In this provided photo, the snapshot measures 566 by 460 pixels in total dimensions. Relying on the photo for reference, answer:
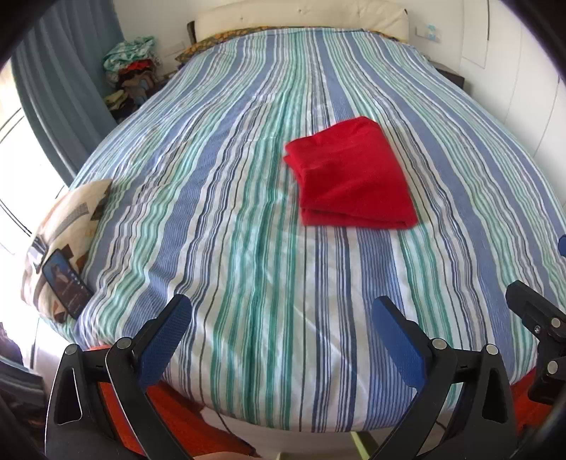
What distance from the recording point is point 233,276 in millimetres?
291

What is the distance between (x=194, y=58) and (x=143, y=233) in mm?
1501

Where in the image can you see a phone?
(67, 283)

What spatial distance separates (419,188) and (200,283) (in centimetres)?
39.6

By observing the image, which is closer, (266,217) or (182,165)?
(266,217)

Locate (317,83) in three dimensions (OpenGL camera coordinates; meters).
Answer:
(0.147, 0.598, -0.709)

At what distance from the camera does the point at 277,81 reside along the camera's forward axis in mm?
749

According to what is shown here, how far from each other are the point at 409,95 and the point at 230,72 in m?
0.932

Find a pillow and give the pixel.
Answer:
[67, 226]

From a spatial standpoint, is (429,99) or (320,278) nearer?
(320,278)

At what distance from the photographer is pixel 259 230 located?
1.053 feet

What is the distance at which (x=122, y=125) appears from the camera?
0.782m

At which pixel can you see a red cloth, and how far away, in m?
(350, 177), 0.320 m

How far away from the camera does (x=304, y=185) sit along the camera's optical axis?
1.039 feet

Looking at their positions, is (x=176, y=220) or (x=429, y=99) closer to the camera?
(x=176, y=220)

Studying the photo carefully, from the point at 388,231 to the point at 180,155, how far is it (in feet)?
1.652

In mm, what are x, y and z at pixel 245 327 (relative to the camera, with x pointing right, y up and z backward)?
(-42, -112, -245)

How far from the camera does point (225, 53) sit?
1.058 metres

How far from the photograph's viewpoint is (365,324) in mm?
226

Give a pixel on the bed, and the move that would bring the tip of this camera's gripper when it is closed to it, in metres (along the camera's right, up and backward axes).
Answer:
(248,247), offset (-0.045, 0.016, -0.177)

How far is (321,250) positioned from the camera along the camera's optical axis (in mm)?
291
